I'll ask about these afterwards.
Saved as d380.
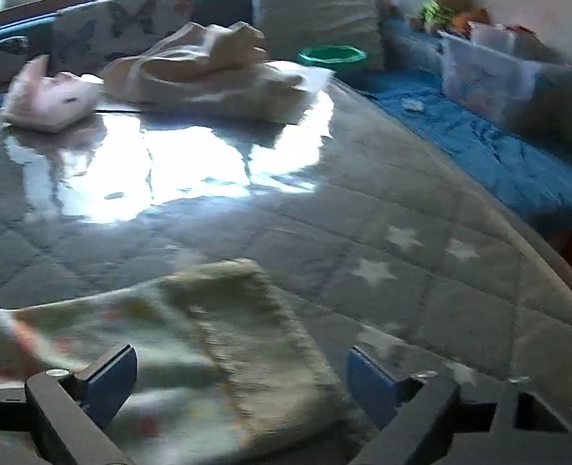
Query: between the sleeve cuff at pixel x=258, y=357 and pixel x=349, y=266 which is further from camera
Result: pixel x=349, y=266
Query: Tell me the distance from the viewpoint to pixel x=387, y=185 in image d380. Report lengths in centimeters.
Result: The camera is 30.5 cm from pixel x=387, y=185 in image d380.
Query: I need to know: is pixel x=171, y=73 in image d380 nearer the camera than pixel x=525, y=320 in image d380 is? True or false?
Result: False
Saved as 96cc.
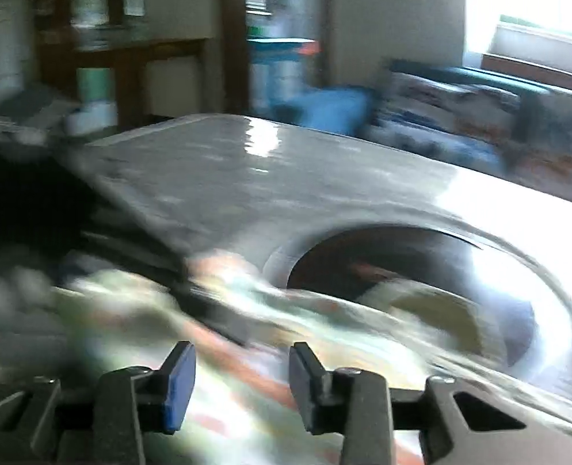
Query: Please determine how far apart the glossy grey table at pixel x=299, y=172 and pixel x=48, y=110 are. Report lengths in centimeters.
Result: Somewhere around 38.6 cm.
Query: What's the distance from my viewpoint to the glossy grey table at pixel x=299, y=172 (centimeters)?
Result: About 56.3 cm from the camera.
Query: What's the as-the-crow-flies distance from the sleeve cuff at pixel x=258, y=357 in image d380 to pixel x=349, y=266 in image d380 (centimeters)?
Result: Around 7.9 cm, point to point.
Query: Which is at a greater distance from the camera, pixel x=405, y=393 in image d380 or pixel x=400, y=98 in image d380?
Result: Pixel x=400, y=98 in image d380 is further away.
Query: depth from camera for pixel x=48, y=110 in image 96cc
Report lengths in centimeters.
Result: Roughly 20.7 cm.
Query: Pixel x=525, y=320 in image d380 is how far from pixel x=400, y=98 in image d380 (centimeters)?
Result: Roughly 133.8 cm.
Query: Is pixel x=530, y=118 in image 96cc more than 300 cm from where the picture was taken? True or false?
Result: False
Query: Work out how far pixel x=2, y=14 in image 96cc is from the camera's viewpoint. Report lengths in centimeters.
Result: It's 315.4 cm away.
